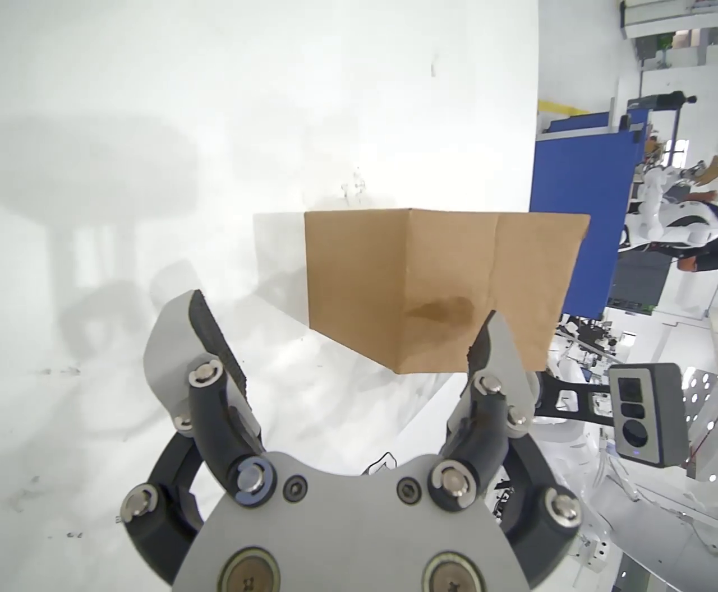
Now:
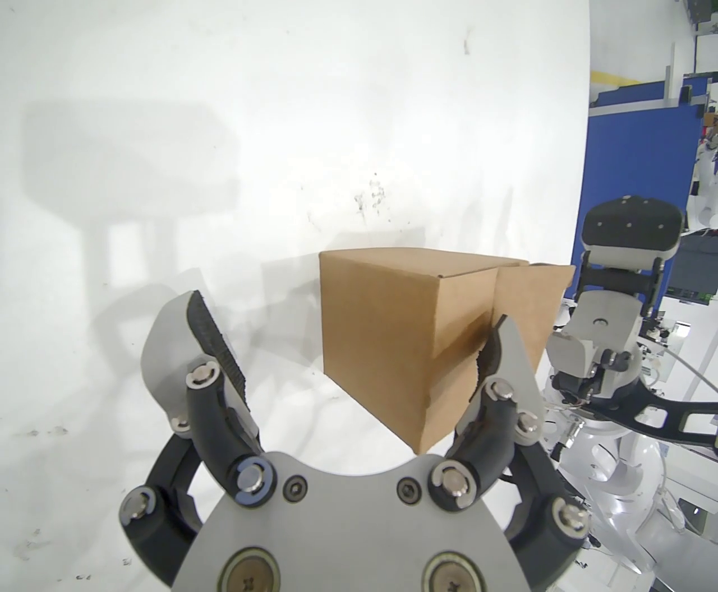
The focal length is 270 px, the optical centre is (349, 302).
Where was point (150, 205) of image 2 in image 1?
[171, 167]
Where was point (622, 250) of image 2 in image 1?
hidden
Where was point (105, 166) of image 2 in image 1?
[137, 129]
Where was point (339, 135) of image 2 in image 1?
[328, 130]
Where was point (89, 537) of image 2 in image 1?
[80, 483]
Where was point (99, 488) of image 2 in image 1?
[96, 430]
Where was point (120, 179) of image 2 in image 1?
[148, 142]
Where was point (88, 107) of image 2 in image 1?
[128, 79]
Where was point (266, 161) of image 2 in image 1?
[268, 144]
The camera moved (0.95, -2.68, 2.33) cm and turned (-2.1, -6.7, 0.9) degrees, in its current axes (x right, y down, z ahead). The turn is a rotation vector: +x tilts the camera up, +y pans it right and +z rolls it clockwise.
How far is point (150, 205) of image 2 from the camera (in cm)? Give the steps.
In image 1: (171, 167)
Lens distortion: too large to triangulate
Depth by eye ~ 10.0 cm
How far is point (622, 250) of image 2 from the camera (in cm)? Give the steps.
In image 1: hidden, so can't triangulate
Depth by eye ~ 17.8 cm
